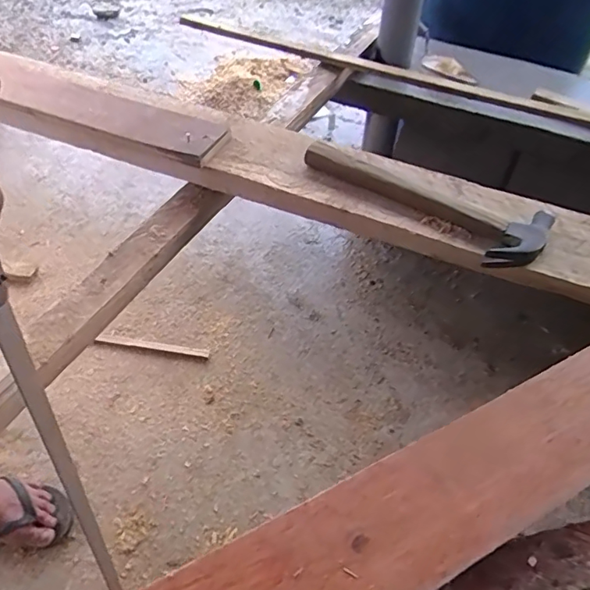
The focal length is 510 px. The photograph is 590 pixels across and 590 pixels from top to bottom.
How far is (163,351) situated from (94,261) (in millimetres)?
389

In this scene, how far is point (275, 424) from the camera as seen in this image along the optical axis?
3.510ft

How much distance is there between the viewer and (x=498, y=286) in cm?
133.3

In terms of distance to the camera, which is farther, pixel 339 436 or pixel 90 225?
pixel 90 225

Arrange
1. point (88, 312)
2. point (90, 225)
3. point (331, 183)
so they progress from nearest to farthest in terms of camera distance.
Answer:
point (88, 312) → point (331, 183) → point (90, 225)

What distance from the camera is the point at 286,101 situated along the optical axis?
3.203 ft

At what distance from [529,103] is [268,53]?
1650 millimetres

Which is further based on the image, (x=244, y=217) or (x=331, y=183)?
(x=244, y=217)

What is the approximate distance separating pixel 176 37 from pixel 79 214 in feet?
4.840

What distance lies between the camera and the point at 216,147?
779 mm

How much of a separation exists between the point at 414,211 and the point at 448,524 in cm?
42.1

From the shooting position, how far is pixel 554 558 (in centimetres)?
41.7

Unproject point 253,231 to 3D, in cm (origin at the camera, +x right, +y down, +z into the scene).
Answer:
(-12.5, -19.1, 153.0)

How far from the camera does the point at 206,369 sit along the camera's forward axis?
1160mm

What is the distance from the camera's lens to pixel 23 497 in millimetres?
898

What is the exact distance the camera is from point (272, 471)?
0.983 meters

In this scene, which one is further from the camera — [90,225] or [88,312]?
[90,225]

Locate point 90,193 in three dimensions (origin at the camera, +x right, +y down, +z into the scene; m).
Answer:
(-0.643, -0.320, 1.602)

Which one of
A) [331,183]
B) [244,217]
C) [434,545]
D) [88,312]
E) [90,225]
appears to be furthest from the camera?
[244,217]

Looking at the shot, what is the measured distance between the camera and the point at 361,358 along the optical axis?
1.204m

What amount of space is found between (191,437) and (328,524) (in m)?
0.689

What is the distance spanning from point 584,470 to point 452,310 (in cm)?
89.3

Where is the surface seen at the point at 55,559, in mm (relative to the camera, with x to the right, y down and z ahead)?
(-401, 441, 853)
